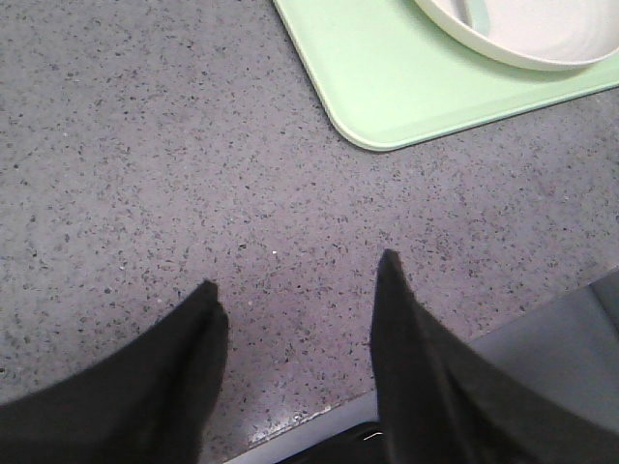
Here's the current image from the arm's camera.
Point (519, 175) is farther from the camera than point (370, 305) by 6 centimetres.
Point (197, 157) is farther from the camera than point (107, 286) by 4 centimetres.
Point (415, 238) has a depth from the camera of 30 centimetres.
